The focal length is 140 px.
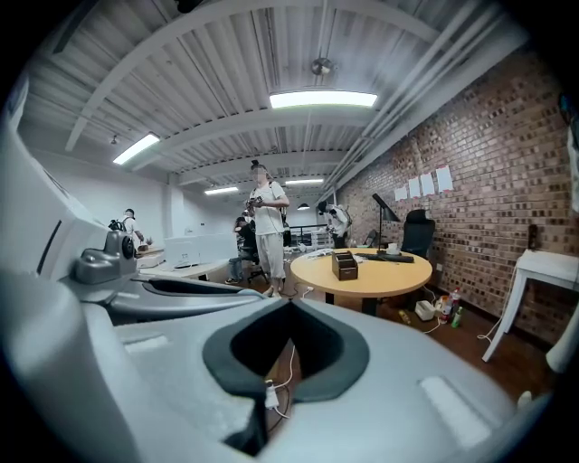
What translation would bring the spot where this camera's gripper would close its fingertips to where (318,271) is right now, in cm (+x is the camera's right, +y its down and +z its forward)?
(18.0, 20.6, 71.7)

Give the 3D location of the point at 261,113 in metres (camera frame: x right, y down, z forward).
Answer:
(-0.490, -1.965, 1.855)

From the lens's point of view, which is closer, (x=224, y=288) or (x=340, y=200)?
(x=224, y=288)

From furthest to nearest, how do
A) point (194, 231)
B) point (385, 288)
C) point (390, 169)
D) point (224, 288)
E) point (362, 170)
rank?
point (194, 231) > point (362, 170) > point (390, 169) > point (385, 288) > point (224, 288)

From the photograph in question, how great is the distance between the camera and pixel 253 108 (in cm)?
184.0

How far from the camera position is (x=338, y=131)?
259.6 centimetres

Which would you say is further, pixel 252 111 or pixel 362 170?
pixel 362 170

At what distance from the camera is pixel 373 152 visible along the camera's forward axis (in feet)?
8.747

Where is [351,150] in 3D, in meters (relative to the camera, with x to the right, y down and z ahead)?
(1.383, -1.831, 2.723)

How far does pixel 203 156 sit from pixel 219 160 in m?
0.483

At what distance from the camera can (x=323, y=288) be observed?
0.616m

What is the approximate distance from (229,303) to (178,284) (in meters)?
0.056

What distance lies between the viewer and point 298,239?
5.267 m

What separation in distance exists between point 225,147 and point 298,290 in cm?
358.7

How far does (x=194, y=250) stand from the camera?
3.481 feet

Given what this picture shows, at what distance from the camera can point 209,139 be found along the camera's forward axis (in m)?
2.044

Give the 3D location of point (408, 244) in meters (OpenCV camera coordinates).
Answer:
(1.612, 0.197, 1.533)

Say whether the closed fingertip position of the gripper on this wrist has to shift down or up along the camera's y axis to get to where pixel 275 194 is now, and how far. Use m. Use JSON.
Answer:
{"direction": "up", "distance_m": 0.470}

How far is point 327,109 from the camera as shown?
5.894ft

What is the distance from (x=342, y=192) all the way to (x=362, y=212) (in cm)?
169.9

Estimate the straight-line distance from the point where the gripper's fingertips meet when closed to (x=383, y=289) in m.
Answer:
0.601

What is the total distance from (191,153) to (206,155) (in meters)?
0.406

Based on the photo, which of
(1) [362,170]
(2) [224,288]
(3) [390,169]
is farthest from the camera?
(1) [362,170]

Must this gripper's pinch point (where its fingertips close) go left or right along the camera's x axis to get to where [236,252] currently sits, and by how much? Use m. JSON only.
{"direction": "left", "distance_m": 0.547}

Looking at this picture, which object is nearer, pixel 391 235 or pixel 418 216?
pixel 418 216

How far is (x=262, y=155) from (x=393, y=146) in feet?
10.317

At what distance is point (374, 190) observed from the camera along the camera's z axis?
113.32 inches
